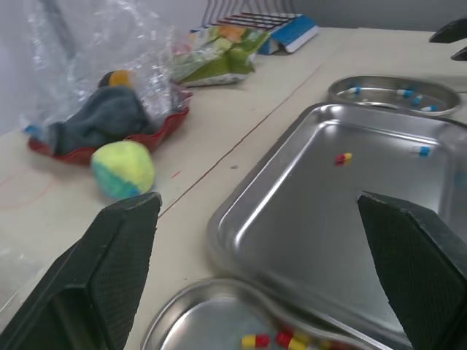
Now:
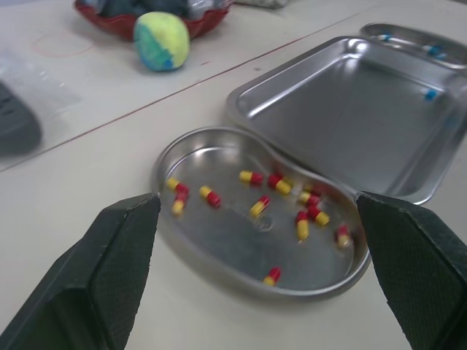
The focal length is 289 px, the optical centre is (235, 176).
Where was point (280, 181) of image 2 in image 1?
[292, 341]
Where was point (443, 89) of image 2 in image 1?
[436, 142]
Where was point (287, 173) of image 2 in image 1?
[296, 329]
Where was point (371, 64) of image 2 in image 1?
[351, 127]
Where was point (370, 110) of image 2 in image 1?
[367, 191]
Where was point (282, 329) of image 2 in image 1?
out of view
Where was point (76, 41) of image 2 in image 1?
[36, 179]
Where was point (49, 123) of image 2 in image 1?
[6, 313]
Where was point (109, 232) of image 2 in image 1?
on the gripper
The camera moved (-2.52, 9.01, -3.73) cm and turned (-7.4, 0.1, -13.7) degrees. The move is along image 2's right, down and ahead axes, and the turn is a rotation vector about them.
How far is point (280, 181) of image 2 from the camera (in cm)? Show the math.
Match in image 1: (292, 341)
Lens distortion: small
Without the rotation = (292, 341) rotated by (7.4, -0.1, 13.7) degrees = (254, 303)
Parallax in y = 303 − 181 = 122 px
Pixels from centre = 303 − 176 = 127 px
Depth = (focal length × move down − pixels from centre × move ahead) ÷ parallax = (289 × 9.01 − 127 × (-3.73)) ÷ 122 = (2603.89 − (-473.71)) ÷ 122 = 3077.6 ÷ 122 = 25.2 cm
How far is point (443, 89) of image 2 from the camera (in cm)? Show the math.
Match in image 1: (436, 142)
Lens distortion: small
Without the rotation = (436, 142) rotated by (7.4, -0.1, 13.7) degrees = (445, 154)
Parallax in y = 154 − 89 = 65 px
Pixels from centre = 154 − 176 = -22 px
Depth = (focal length × move down − pixels from centre × move ahead) ÷ parallax = (289 × 9.01 − (-22) × (-3.73)) ÷ 65 = (2603.89 − 82.06) ÷ 65 = 2521.83 ÷ 65 = 38.8 cm
